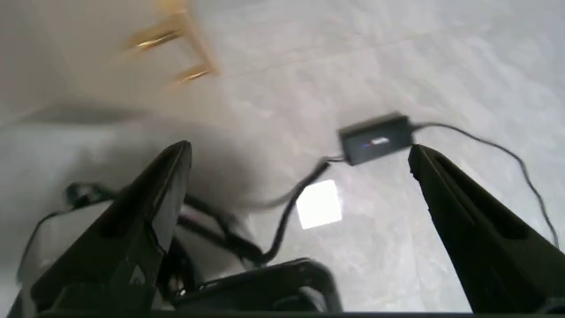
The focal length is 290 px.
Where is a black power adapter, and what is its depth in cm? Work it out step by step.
Location: (377, 137)
Endpoints: (342, 148), (413, 127)
Size in the image = sqrt((413 - 342)^2 + (148 - 127)^2) = 74 px
Actual size: about 22.6 cm
Depth = focal length * actual size / size in the image = 290 * 22.6 / 74 = 88.6 cm
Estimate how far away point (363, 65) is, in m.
0.87
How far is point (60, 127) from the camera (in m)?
0.77
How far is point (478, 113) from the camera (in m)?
0.93
